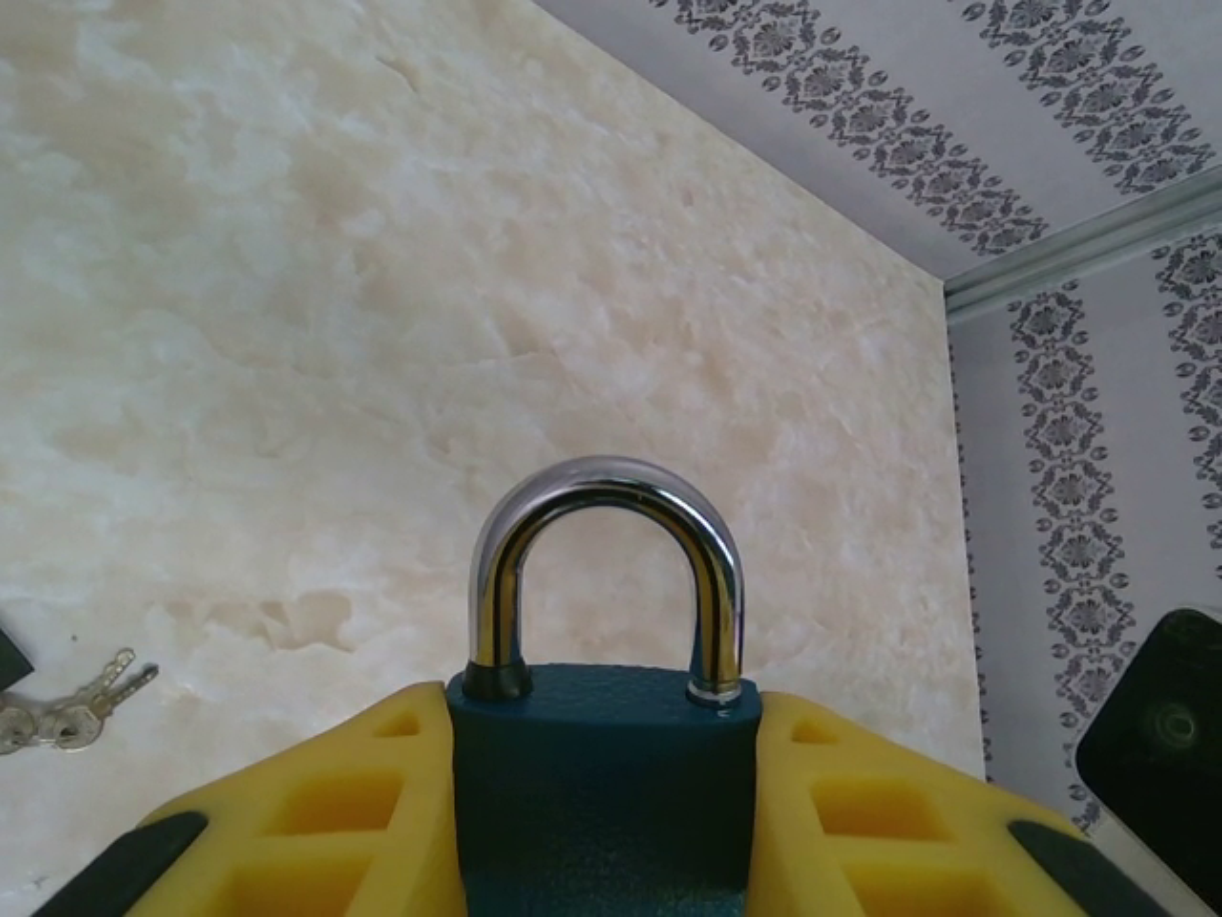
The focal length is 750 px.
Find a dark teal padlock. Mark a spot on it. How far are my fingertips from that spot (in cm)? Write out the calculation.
Where the fingertips would meet: pixel (604, 739), depth: about 9.4 cm
Dark teal padlock: pixel (604, 778), depth: about 7.9 cm
Forward = object depth - fingertip depth = 7.9 - 9.4 = -1.5 cm
Right of the fingertips: about 0.0 cm
Down from the fingertips: about -0.1 cm
Distance = sqrt(forward^2 + right^2 + down^2) = sqrt((-1.5)^2 + 0.0^2 + (-0.1)^2) = 1.5 cm
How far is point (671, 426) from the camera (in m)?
0.500
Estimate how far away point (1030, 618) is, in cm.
70.3
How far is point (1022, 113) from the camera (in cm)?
60.8
